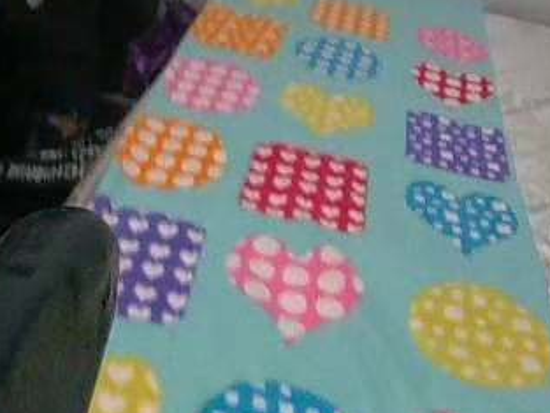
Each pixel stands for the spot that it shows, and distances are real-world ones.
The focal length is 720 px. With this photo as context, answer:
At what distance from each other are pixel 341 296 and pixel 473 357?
0.420ft

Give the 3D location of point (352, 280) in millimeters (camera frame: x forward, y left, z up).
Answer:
(674, -74, -70)

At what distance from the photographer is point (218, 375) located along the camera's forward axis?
56.0cm

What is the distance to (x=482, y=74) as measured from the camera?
44.02 inches

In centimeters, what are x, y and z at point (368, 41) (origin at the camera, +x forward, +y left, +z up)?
(113.1, -14.9, 26.1)

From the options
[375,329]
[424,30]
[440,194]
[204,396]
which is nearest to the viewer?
[204,396]

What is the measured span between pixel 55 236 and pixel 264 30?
3.373 ft

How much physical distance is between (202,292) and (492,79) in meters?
0.69

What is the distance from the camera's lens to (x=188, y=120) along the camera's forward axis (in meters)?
0.85

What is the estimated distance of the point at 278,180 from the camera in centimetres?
78.7

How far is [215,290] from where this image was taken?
633mm

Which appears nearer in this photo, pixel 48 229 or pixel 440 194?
pixel 48 229

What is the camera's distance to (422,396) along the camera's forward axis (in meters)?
0.57

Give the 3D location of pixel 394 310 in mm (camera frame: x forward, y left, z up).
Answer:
(652, -111, -95)

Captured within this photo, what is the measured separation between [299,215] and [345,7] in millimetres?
598

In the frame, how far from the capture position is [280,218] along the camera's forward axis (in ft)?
2.40

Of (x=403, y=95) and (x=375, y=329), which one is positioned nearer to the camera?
(x=375, y=329)

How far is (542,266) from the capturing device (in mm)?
745

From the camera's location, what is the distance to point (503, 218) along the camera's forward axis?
2.646 ft

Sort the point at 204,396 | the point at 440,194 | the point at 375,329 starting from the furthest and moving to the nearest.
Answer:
the point at 440,194, the point at 375,329, the point at 204,396

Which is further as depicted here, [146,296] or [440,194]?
[440,194]

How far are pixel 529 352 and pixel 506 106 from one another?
0.52 m

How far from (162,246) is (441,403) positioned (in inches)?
11.18
